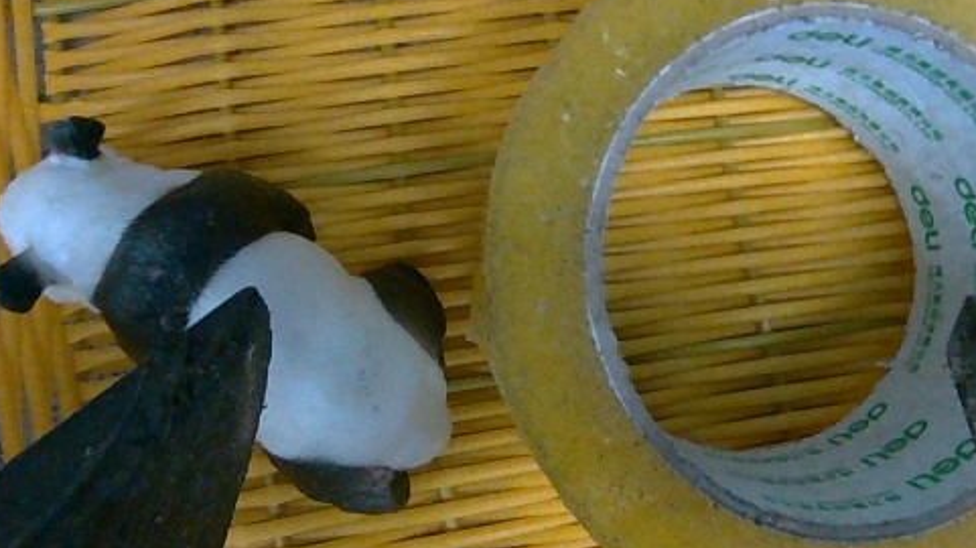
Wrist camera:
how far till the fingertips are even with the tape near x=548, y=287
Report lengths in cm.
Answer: 1.3 centimetres.
